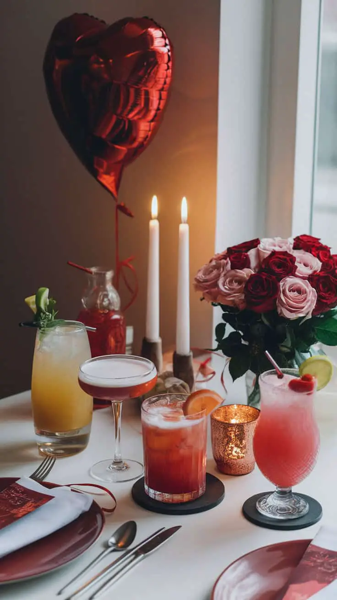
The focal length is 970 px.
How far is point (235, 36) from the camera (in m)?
1.76
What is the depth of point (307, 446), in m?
1.21
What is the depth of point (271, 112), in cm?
186.4
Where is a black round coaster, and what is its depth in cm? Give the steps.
Position in the image: (181, 507)
Opposite edges: (136, 501), (223, 496)
Size in the image = sqrt((223 - 136)^2 + (501 - 496)^2) = 87 px
Physical size ≈ 11.4 cm
Depth = focal length * physical size / size in the image = 970 * 11.4 / 87 = 127.1 cm
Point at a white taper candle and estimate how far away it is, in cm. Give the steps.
Position in the image: (183, 287)
Opposite edges: (183, 353), (184, 197)
Size in the image = sqrt((184 - 183)^2 + (353 - 197)^2) = 156 px
Physical size ≈ 25.7 cm
Depth = focal length * physical size / size in the image = 970 * 25.7 / 156 = 159.8 cm
